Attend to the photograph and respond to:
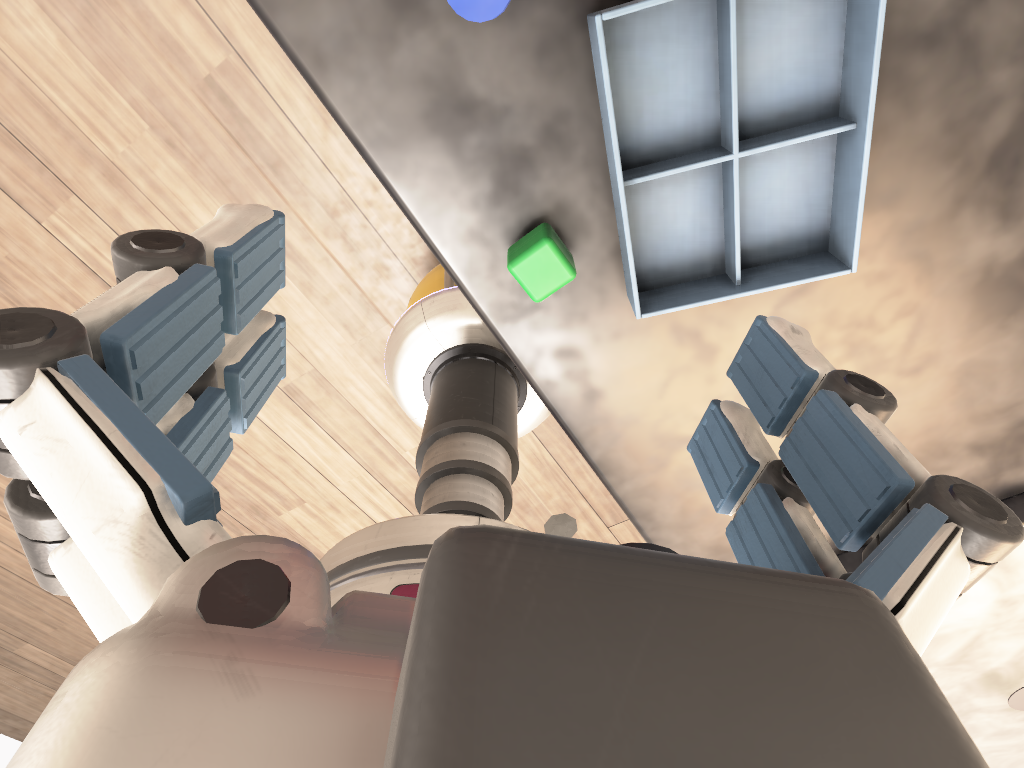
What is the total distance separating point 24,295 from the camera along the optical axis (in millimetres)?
1370

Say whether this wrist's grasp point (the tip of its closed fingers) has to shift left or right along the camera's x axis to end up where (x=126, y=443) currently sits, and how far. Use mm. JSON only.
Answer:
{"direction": "left", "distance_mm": 45}

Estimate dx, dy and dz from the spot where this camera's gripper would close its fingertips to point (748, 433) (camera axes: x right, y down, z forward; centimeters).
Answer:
(6.3, 2.4, -0.3)

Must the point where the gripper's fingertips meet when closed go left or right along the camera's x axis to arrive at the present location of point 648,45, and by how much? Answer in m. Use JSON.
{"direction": "right", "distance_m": 0.065}

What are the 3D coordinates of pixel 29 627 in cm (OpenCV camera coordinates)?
(-193.4, 97.6, 219.1)

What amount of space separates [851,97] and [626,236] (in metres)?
0.123

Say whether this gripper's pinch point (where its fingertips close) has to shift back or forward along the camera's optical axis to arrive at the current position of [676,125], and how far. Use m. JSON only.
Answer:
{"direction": "forward", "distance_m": 0.133}

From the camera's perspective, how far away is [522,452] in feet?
5.443

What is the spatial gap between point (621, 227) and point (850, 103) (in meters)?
0.121

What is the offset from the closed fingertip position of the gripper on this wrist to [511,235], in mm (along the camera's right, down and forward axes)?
(-1, -76, 170)

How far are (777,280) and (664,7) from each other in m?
0.150

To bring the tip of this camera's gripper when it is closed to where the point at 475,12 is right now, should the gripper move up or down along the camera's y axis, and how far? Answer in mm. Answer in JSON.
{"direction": "up", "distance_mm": 137}

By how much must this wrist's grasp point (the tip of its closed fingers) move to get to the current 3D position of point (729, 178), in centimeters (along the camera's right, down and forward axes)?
(11.3, -9.6, 13.5)

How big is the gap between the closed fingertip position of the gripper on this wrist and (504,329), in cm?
20.6

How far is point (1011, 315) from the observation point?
34.7cm

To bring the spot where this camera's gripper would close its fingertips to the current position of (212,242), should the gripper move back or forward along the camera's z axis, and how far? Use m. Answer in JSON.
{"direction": "back", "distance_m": 0.043}

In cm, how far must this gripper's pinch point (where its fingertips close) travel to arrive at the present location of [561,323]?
20.7

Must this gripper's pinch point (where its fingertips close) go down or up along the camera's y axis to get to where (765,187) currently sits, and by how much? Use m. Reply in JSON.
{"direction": "up", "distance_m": 0.097}

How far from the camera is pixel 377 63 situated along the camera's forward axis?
270 mm

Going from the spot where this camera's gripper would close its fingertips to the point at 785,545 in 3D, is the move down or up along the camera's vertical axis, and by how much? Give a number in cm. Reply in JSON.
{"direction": "down", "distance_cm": 4.6}
